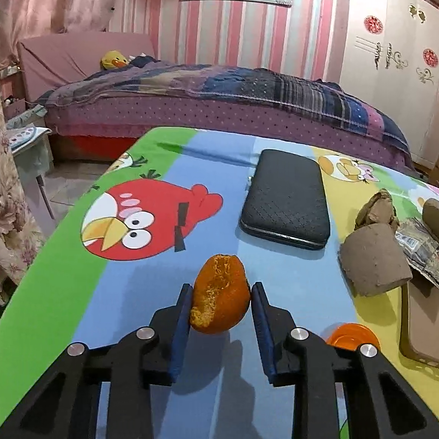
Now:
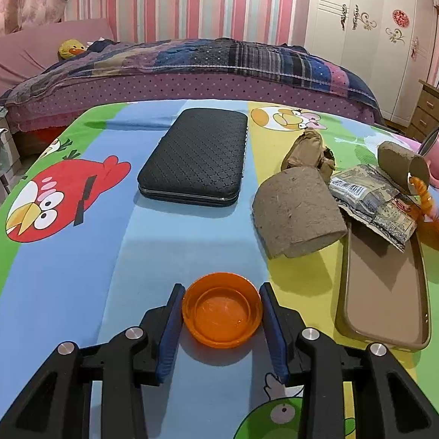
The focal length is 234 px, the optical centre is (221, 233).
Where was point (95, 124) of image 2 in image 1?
[169, 146]
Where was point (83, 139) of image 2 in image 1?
[160, 160]
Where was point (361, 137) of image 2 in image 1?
[406, 190]
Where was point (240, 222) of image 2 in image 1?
[330, 265]
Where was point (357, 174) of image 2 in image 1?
[408, 227]
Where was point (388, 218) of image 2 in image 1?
[434, 267]
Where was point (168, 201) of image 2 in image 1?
[268, 240]
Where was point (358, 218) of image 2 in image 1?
[414, 266]
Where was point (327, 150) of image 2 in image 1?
[393, 208]
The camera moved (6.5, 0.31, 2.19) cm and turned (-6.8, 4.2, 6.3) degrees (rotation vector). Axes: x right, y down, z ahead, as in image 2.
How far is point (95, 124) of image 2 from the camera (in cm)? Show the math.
Match in image 1: (169, 146)
Lens distortion: too large to triangulate
Depth by eye ≈ 26.7 cm
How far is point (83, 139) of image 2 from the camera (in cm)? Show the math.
Match in image 1: (160, 160)
Lens distortion: too large to triangulate
Depth by eye ≈ 24.3 cm
